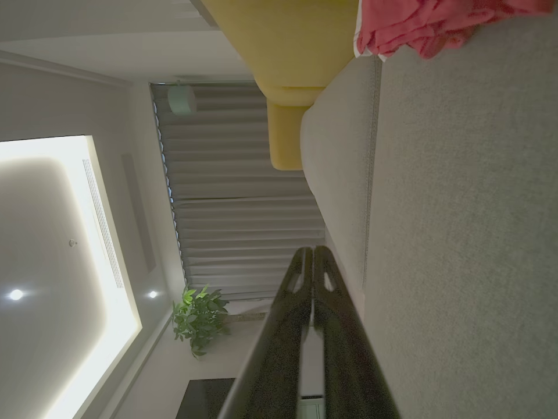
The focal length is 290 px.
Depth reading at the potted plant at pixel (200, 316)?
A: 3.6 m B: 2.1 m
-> A
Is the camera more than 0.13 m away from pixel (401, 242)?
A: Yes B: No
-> A
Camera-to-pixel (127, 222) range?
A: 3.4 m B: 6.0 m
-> A
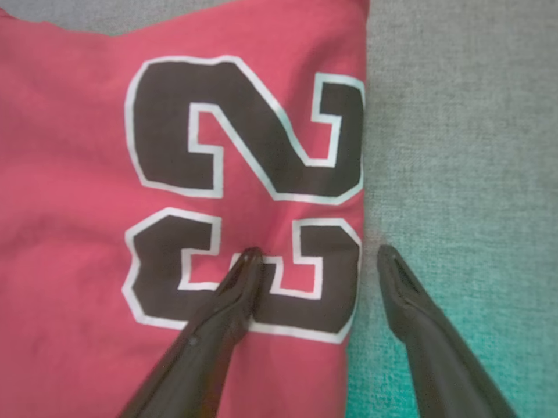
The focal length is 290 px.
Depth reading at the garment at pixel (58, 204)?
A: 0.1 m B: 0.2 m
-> A
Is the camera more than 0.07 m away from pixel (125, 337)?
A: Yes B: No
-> A
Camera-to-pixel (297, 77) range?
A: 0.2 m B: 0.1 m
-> B
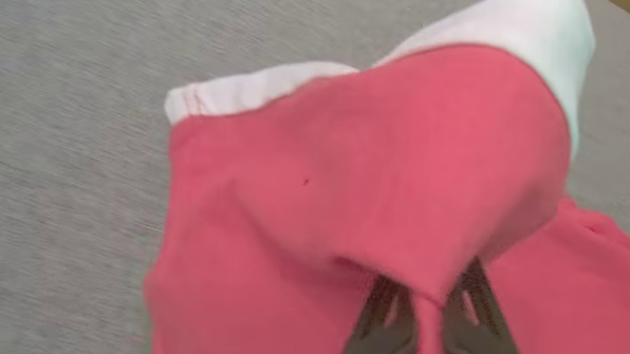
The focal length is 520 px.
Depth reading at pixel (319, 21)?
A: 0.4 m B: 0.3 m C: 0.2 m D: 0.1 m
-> B
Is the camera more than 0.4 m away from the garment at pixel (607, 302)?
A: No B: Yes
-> A
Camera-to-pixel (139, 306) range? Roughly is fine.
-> 0.2 m
